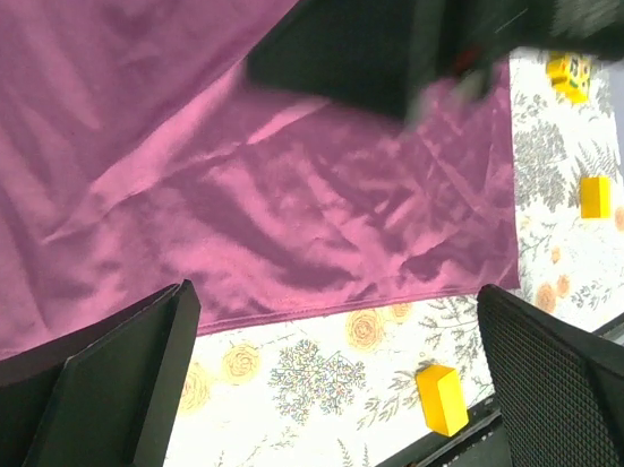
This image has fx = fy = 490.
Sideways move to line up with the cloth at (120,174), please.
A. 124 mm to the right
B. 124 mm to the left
B
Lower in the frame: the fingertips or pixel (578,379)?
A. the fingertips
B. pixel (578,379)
B
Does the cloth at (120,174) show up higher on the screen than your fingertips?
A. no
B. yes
B
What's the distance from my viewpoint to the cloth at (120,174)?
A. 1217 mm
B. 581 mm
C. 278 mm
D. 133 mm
C
